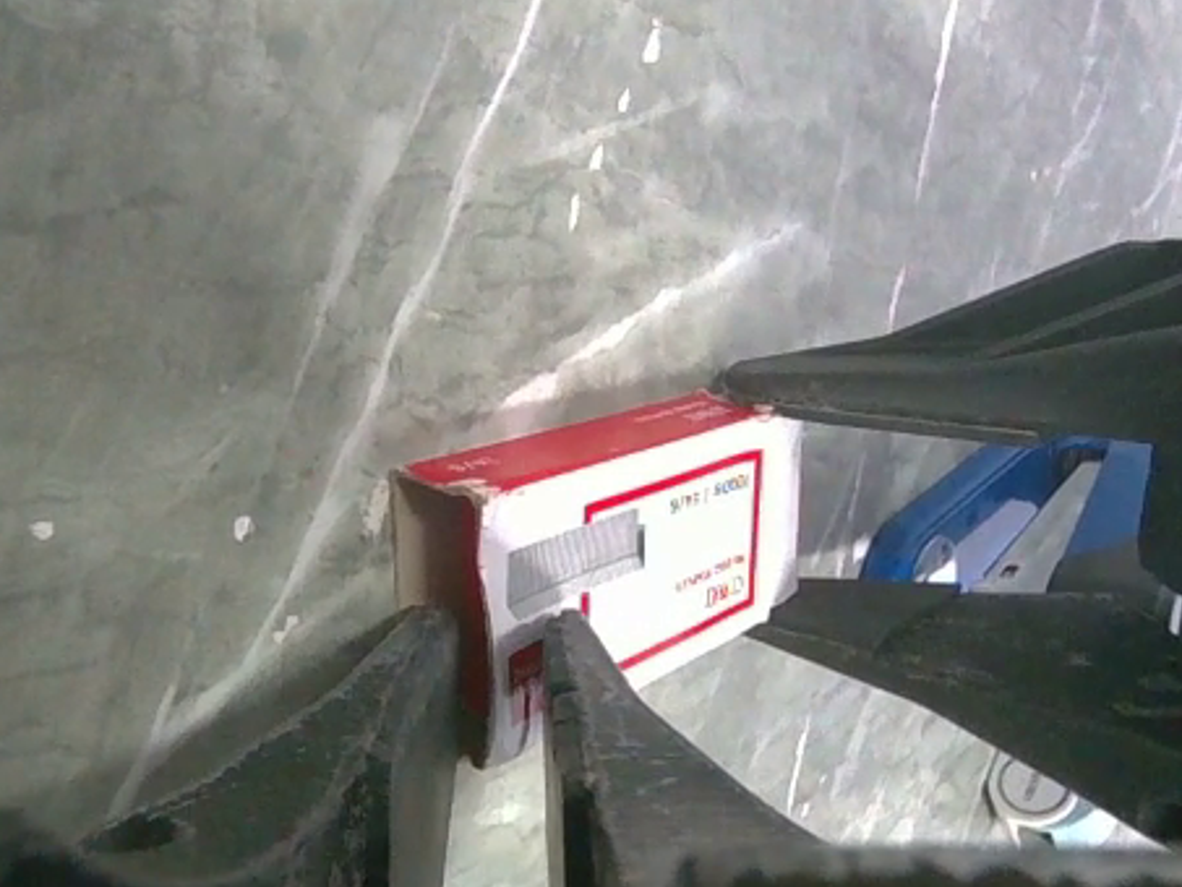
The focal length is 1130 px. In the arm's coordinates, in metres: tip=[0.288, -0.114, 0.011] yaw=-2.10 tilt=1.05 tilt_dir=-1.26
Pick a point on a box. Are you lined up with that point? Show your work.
Box: at (617, 517)
Where the gripper would land, going straight down: (495, 629)
Error right in the picture: about 0.018 m
Error up in the picture: about 0.013 m
Picture right, in the arm's axes = (cos(yaw), sin(yaw)) = (cos(-2.10), sin(-2.10)) = (-0.505, -0.863)
Picture up, in the arm's axes = (-sin(yaw), cos(yaw)) = (0.863, -0.505)
Move = error right * picture right + error up * picture up = 0.018 * (-0.505, -0.863) + 0.013 * (0.863, -0.505) = (0.002, -0.022) m
Target = tip + move = (0.288, -0.114) + (0.002, -0.022) = (0.290, -0.136) m
Distance to move = sqrt(0.002^2 + (-0.022)^2) = 0.022 m
Lined up (within 0.02 m)? 0.022 >= 0.02, so no
